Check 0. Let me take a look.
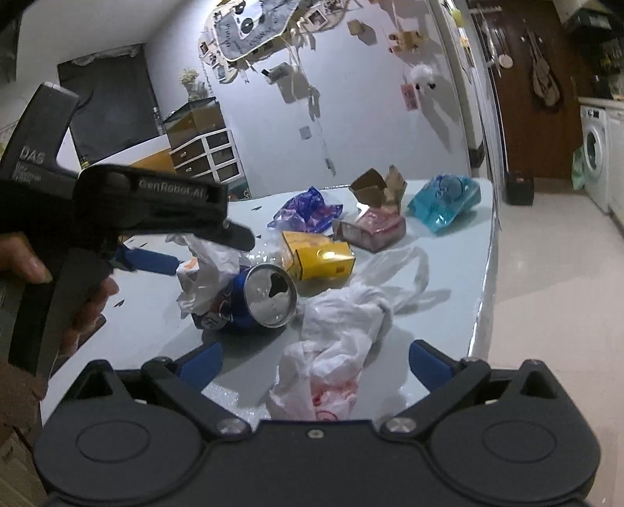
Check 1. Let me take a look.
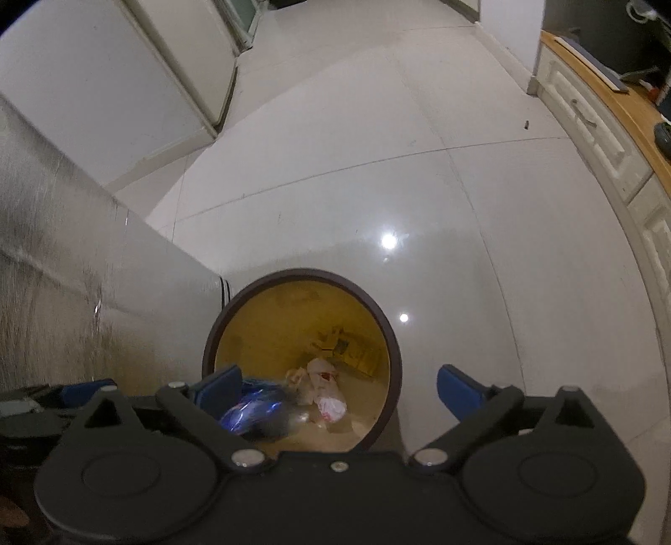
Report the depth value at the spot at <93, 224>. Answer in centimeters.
31

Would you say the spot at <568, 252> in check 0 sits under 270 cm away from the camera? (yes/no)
Yes

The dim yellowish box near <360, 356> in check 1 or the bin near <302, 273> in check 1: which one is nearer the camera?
bin

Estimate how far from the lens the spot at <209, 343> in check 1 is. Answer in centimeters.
37

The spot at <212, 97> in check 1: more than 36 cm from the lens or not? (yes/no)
Yes

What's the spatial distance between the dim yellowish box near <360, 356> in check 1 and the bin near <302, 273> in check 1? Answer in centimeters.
24

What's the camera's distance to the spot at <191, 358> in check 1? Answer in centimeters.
50

